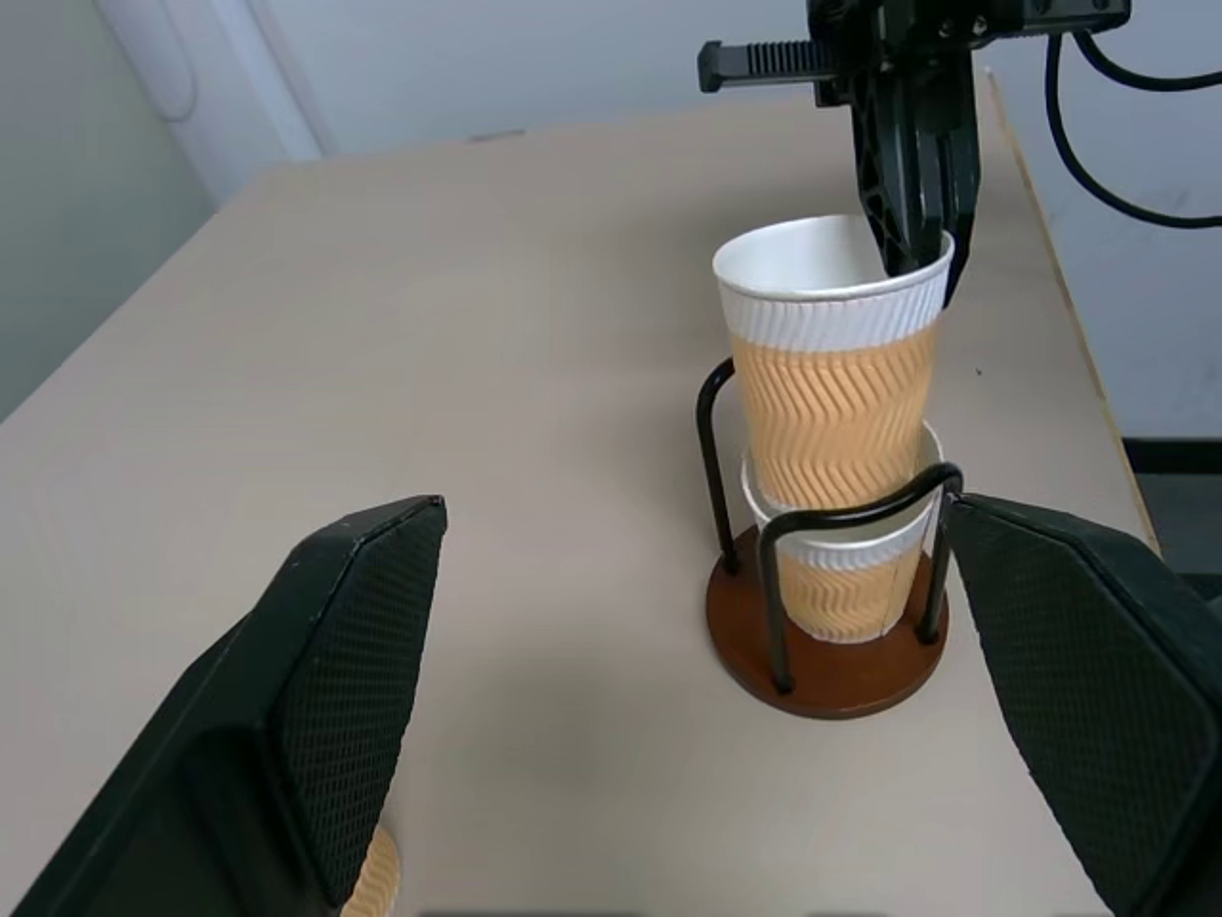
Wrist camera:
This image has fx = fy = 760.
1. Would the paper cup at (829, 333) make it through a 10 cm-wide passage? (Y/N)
Y.
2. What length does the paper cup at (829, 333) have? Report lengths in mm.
98 mm.
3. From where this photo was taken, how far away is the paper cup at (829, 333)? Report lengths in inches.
8.1 in.
